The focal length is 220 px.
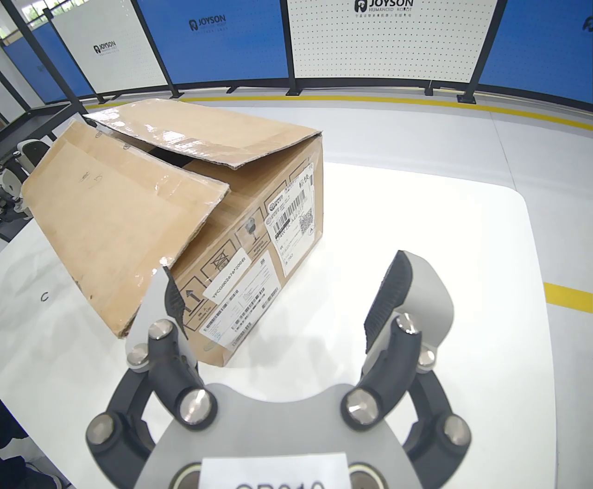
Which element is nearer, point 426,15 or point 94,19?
point 426,15

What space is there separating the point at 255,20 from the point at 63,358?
2.458 meters

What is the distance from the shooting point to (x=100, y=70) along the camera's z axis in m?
2.432

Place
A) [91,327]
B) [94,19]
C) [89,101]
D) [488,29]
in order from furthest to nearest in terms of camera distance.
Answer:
[89,101]
[94,19]
[488,29]
[91,327]

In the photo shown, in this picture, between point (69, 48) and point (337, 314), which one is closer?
point (337, 314)

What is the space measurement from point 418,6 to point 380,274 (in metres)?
2.132

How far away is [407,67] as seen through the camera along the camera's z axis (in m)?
1.701

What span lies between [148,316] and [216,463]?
60 millimetres

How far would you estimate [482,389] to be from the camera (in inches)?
8.72

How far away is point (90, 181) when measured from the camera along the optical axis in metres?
0.205

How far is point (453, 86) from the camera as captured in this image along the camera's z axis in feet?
5.614

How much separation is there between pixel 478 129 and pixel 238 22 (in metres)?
2.077

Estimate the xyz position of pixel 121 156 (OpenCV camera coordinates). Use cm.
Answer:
(-16.5, -8.2, 20.7)

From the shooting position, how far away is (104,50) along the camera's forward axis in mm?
2197

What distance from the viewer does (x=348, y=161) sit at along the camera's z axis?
57.51 inches

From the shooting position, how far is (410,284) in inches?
3.24

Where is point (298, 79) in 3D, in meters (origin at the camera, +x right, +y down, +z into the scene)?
(0.038, -1.506, 2.019)

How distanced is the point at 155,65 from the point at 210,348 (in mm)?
3159

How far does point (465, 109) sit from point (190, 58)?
8.328 ft

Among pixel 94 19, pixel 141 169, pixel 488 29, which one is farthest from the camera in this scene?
pixel 94 19

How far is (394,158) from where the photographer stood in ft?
4.676

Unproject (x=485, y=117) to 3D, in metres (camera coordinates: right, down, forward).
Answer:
(1.421, -0.927, 1.559)
